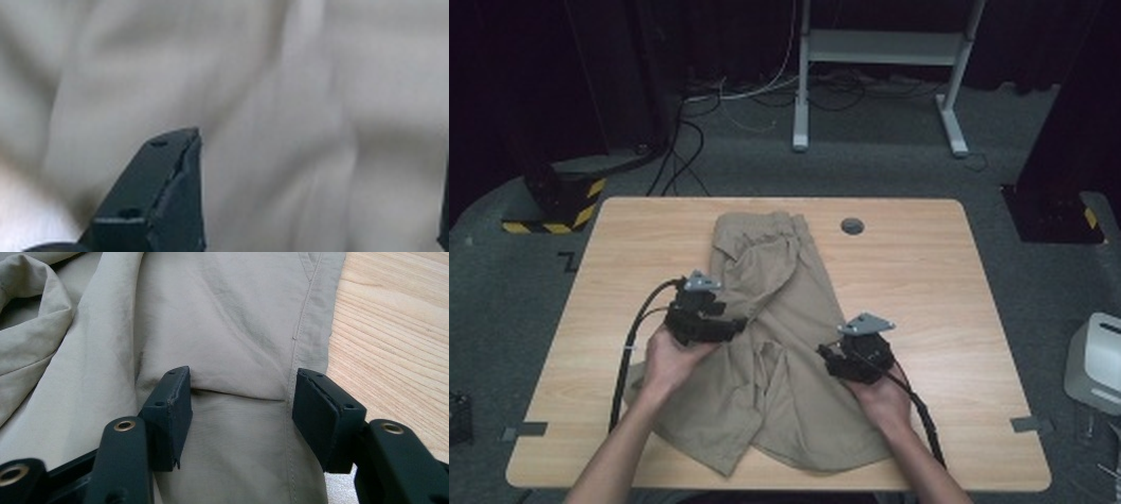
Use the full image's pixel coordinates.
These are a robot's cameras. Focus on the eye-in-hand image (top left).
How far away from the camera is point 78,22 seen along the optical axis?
0.196 metres

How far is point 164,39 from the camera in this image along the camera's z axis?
194mm

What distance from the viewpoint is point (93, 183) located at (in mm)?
166

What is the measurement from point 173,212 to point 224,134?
0.317 feet

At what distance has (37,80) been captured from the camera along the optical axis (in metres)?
0.184

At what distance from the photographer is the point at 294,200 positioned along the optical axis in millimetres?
167

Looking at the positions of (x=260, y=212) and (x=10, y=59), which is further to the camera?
(x=10, y=59)

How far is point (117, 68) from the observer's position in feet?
0.612

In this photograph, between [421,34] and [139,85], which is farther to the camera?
[421,34]

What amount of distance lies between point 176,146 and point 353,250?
0.088m

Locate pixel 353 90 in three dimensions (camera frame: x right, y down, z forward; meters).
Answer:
(0.047, -0.013, 0.189)

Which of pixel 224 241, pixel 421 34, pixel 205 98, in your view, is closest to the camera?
pixel 224 241

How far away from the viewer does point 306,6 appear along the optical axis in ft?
0.671

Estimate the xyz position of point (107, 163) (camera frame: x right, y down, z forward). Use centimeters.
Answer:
(-3.6, 1.2, 16.9)

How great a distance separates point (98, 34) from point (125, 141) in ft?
0.143

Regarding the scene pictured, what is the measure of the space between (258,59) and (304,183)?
0.166 ft

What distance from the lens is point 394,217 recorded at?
16.6 cm

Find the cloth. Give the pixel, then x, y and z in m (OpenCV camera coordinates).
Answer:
[243, 6], at (0.008, -0.046, 0.205)
